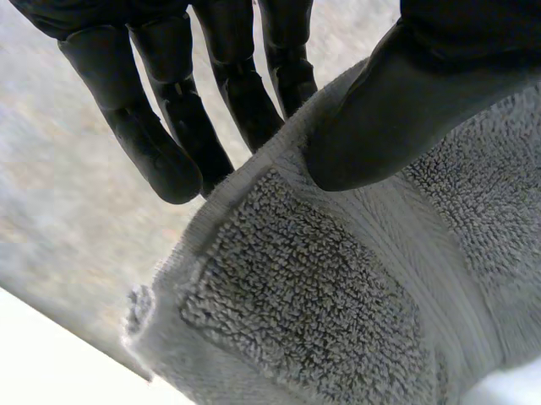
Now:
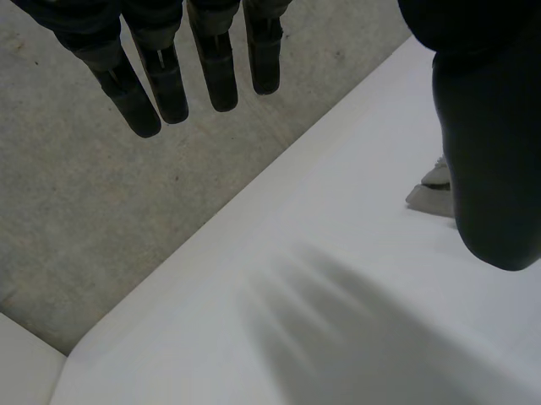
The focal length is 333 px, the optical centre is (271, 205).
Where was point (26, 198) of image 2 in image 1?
[105, 245]
